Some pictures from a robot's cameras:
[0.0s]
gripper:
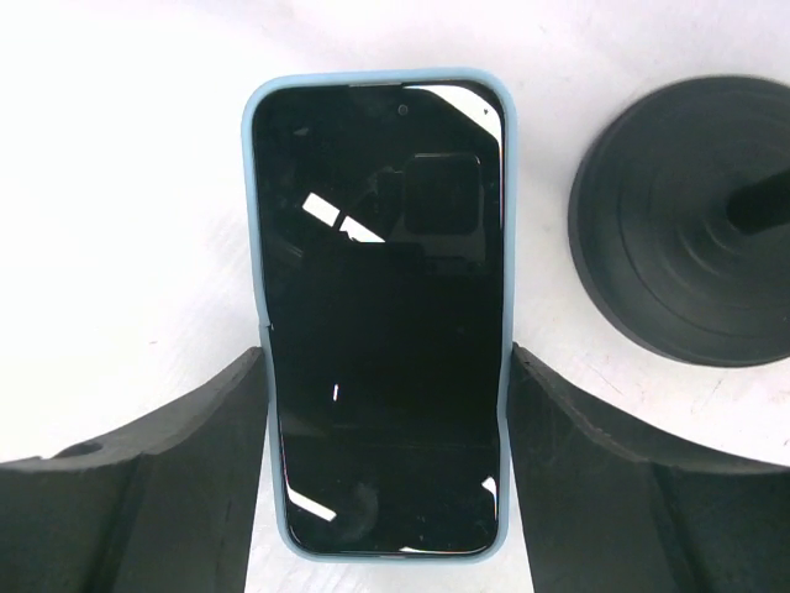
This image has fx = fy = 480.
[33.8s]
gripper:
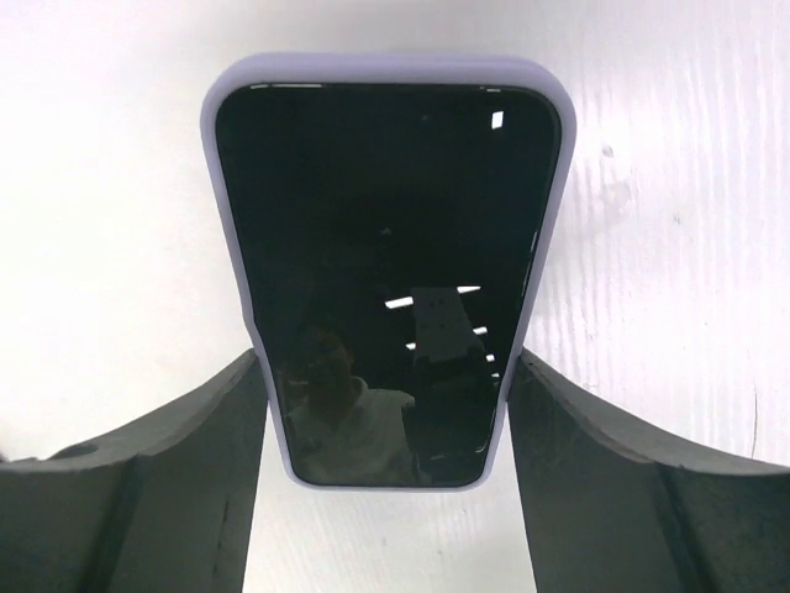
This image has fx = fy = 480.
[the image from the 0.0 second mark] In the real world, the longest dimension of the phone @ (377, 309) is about 15 cm.
